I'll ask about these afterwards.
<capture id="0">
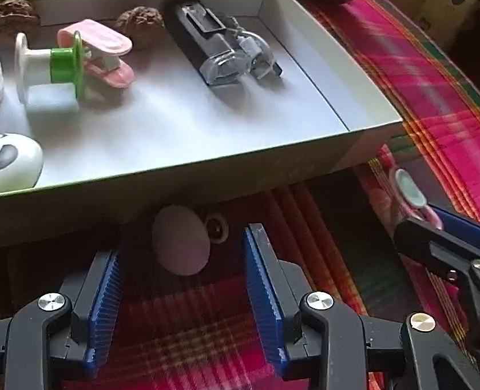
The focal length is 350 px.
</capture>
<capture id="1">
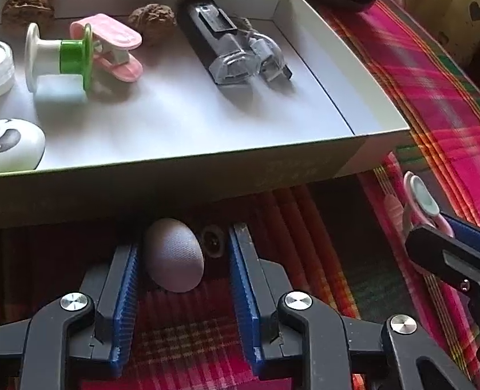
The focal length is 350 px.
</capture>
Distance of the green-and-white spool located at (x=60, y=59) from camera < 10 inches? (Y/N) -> Y
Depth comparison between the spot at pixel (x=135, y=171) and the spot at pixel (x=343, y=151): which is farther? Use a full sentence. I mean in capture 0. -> When the spot at pixel (x=135, y=171) and the spot at pixel (x=343, y=151) are compared by camera distance, the farther is the spot at pixel (x=343, y=151).
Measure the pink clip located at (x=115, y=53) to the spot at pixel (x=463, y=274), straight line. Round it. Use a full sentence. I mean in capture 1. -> The direct distance between the pink clip located at (x=115, y=53) and the spot at pixel (x=463, y=274) works out to 7 inches.
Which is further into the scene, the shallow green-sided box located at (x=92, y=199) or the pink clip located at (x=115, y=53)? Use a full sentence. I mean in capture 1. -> Seen from the camera, of the shallow green-sided box located at (x=92, y=199) and the pink clip located at (x=115, y=53) the further one is the pink clip.
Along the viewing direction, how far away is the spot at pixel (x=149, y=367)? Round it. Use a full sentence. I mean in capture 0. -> The range from the camera to the spot at pixel (x=149, y=367) is 4 inches.
